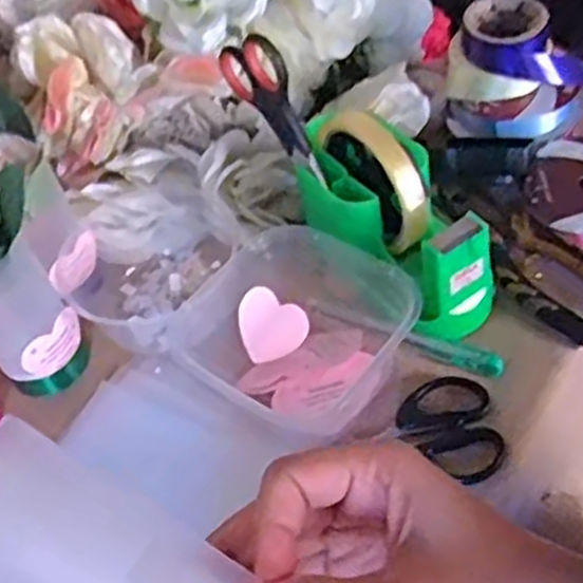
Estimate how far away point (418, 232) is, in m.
0.45
